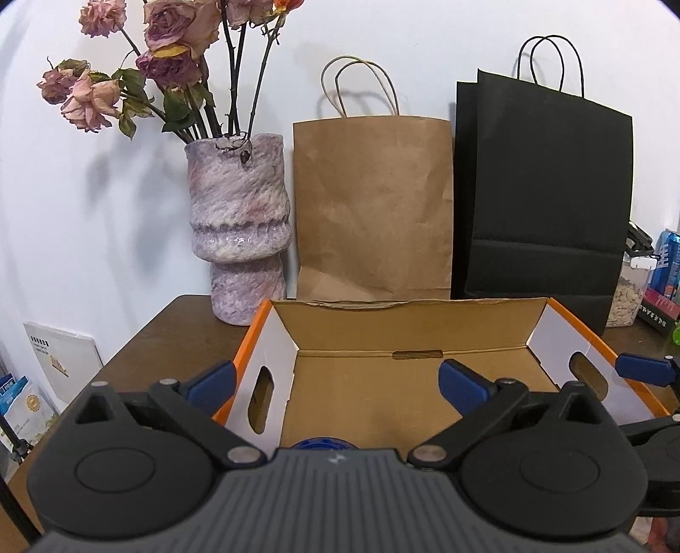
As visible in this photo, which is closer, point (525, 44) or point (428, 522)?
point (428, 522)

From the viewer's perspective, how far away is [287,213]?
1.294 feet

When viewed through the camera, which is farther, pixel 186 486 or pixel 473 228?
pixel 473 228

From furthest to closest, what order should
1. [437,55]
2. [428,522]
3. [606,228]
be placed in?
[437,55]
[606,228]
[428,522]

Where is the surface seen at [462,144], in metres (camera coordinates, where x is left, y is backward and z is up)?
(-0.153, -0.344, 0.172)

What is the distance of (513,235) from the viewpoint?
0.331m

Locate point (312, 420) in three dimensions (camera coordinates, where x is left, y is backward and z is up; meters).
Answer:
(0.023, -0.261, -0.120)

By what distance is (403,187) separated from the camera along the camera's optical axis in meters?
0.369

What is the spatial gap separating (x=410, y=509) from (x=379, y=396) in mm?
257

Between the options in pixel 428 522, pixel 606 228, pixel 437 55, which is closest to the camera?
pixel 428 522

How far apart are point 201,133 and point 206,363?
26.7 cm

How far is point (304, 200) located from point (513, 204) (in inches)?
10.41

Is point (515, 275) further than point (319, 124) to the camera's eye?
No

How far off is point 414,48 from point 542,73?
20.8 cm

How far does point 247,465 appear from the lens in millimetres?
56

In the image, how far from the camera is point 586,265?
0.327 metres

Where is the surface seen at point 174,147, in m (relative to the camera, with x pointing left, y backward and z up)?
(0.269, -0.435, 0.224)

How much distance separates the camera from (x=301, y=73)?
0.378 meters

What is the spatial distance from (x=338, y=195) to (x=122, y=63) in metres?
0.467

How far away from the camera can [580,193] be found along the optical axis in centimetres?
29.9

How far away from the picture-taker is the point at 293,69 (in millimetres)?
377

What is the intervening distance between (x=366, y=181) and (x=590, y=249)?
0.314 metres

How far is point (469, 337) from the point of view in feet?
1.129
